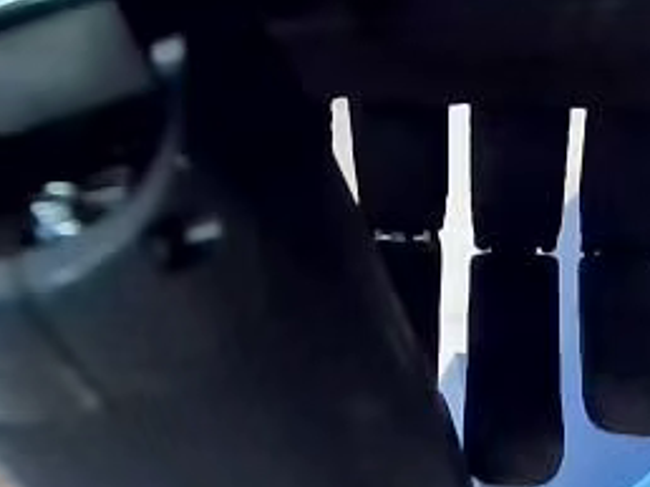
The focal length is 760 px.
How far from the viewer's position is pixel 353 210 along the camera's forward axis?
68mm

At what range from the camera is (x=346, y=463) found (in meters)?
0.071

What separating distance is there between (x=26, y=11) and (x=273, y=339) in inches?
1.08

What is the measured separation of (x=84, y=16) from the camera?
5.3 centimetres

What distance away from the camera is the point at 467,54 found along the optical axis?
0.218 feet

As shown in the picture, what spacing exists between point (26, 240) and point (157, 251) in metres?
0.012

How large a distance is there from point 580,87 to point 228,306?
41 mm

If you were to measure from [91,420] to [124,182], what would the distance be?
0.71 inches

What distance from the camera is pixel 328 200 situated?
6.4 centimetres

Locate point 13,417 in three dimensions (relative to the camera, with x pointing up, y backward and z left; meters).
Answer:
(-0.013, -0.062, 0.022)

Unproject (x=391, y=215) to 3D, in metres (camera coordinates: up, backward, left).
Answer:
(0.005, -0.133, -0.012)

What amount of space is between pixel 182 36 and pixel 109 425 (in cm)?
2.9

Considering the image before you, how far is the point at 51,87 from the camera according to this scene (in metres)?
0.056

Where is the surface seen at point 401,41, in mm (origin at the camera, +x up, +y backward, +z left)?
(17, -65, -7)

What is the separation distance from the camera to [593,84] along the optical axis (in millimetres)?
71

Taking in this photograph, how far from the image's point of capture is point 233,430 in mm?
64

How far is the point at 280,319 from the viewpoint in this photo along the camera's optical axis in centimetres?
6.0
